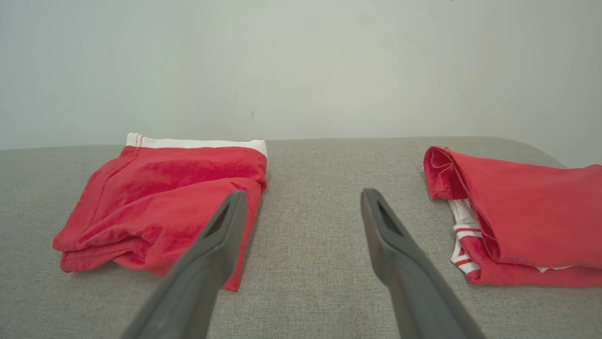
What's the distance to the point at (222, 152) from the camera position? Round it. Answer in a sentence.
The camera is 31 cm from the point at (222, 152).
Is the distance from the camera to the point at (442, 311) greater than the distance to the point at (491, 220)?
No.
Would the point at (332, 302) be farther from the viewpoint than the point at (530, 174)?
No.
